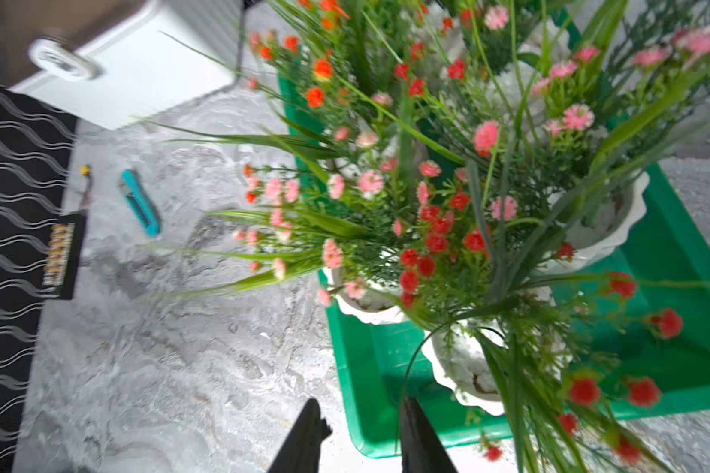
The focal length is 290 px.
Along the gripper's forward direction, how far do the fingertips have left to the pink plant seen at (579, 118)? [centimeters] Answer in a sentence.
Measured along the approach axis, the fingertips are short of the pink plant seen at (579, 118) by 6.3 centimeters.

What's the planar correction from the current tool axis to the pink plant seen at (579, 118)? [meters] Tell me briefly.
Go 0.085 meters to the right and 0.081 meters up.

